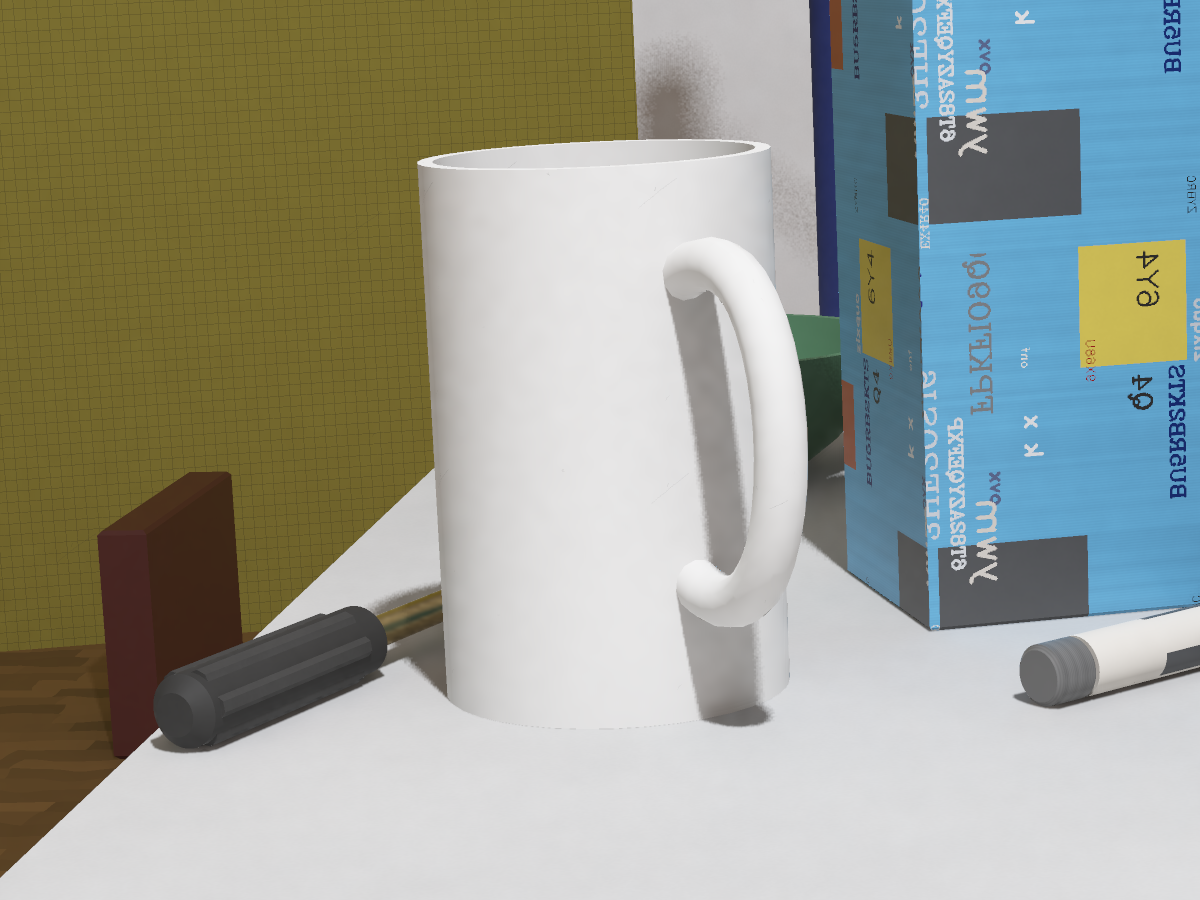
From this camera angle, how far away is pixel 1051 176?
631mm

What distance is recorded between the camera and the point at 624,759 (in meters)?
0.555

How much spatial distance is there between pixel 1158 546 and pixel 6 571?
9.492ft

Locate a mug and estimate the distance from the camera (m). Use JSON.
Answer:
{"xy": [611, 430], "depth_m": 0.567}

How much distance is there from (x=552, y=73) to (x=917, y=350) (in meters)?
2.826

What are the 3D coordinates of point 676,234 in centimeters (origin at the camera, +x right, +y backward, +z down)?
(1.4, -56.4, -4.1)

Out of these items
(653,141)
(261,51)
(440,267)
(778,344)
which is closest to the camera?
(778,344)

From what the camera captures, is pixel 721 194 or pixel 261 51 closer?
pixel 721 194

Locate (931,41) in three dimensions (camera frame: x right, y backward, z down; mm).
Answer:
(69, -621, -85)

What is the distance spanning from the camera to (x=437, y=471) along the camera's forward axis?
23.42 inches

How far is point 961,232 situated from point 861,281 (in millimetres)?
47

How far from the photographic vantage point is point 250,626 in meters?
3.480

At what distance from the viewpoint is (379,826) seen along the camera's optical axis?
1.706 feet

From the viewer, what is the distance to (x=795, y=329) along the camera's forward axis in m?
0.875

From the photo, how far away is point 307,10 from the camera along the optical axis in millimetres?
3375

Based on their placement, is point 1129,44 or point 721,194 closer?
point 721,194

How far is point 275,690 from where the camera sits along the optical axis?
1.919ft

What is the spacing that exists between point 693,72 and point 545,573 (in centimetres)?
86.9
